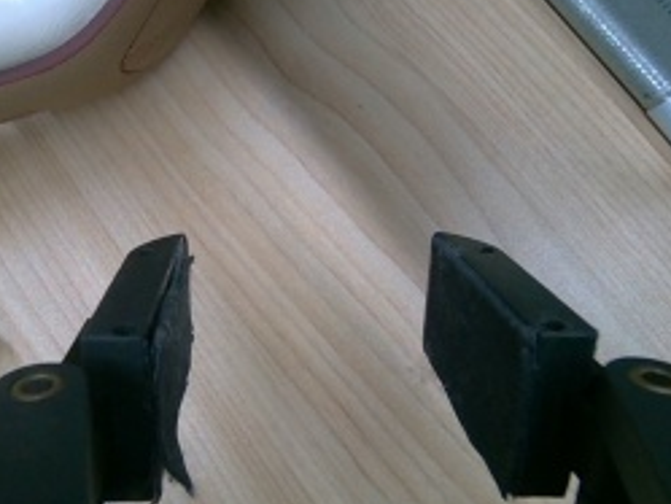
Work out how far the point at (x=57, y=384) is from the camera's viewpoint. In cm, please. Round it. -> 6 centimeters.
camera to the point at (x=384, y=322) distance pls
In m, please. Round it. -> 0.17 meters.
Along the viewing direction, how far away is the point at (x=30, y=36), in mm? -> 104 millimeters.
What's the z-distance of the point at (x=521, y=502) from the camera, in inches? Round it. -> 7 inches.
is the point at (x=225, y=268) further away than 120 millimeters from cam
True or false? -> True.
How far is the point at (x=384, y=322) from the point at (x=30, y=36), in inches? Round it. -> 5 inches.
